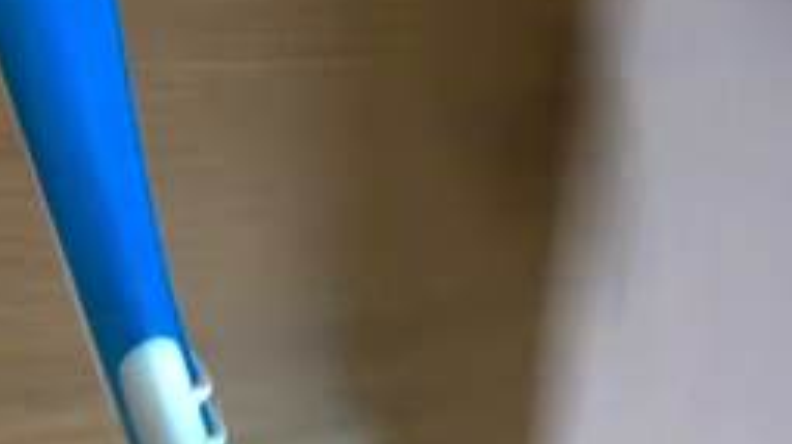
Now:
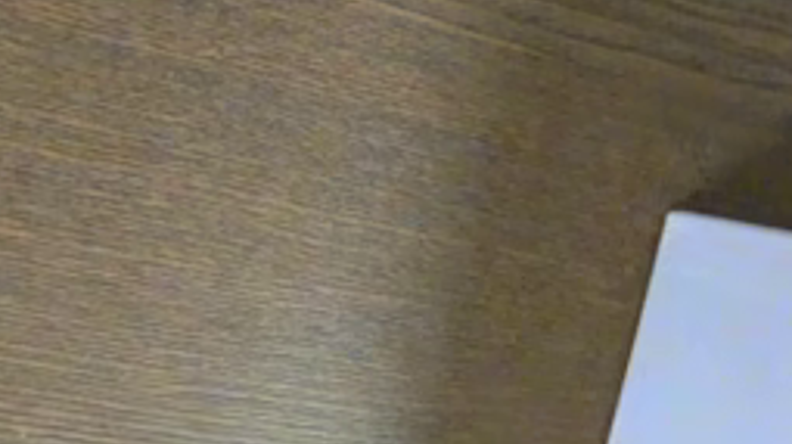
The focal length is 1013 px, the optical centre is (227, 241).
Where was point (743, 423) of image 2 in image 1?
out of view
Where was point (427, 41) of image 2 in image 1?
out of view
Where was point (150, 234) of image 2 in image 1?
out of view
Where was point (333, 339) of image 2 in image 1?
[192, 130]
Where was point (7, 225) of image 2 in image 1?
out of view
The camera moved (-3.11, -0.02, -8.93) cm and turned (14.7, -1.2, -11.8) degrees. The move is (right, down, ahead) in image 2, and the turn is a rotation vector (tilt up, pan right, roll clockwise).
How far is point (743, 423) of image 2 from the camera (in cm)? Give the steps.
Same point in image 1: out of view, so can't triangulate
Depth by eye ≈ 24.0 cm
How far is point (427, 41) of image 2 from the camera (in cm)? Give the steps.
Same point in image 1: out of view, so can't triangulate
Depth by eye ≈ 26.0 cm
